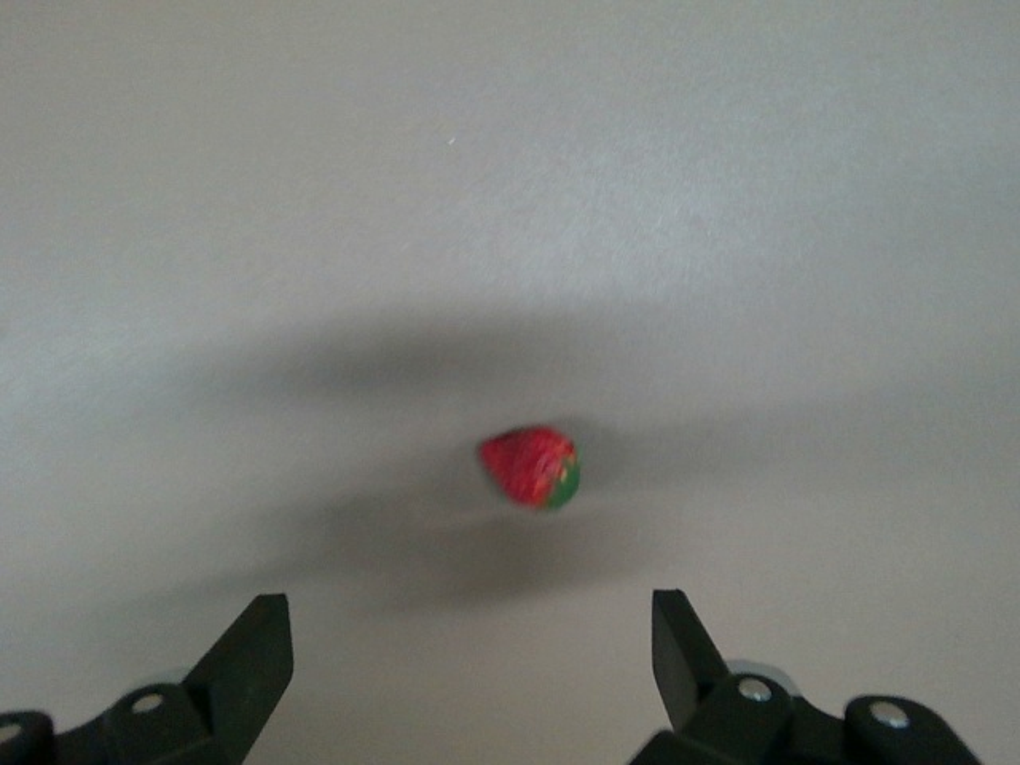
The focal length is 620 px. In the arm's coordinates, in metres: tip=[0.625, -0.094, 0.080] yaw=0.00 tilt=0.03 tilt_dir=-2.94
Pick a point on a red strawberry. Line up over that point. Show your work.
Red strawberry: at (533, 462)
Spot straight below the gripper: (492, 504)
Gap right in the picture ~ 0.017 m
Gap up in the picture ~ 0.020 m
Picture right, in the arm's axes = (cos(yaw), sin(yaw)) = (cos(0.00), sin(0.00)) = (1.000, 0.000)
Picture up, in the arm's axes = (-sin(yaw), cos(yaw)) = (0.000, 1.000)
Move = gap right * picture right + gap up * picture up = 0.017 * (1.000, 0.000) + 0.020 * (0.000, 1.000) = (0.017, 0.020) m
Target = tip + move = (0.625, -0.094) + (0.017, 0.020) = (0.642, -0.074) m
Length of the move = sqrt(0.017**2 + 0.020**2) = 0.026 m
Lined up to begin with (within 0.02 m)? 0.026 >= 0.02, so no
